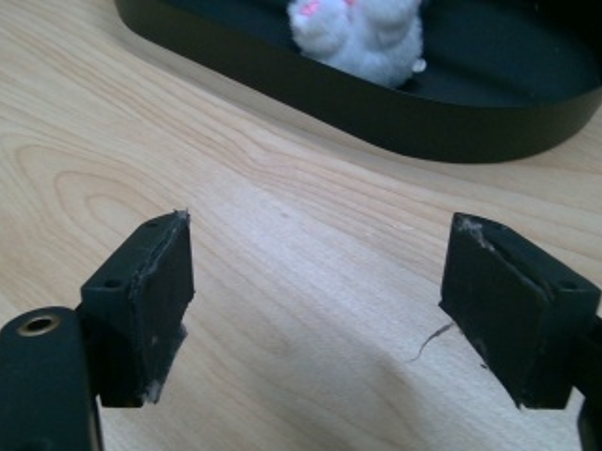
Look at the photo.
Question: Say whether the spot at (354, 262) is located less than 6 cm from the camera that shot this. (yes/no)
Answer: no

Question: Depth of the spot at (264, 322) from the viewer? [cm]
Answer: around 13.4 cm

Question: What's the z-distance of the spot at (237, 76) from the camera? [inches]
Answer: around 8.0 in

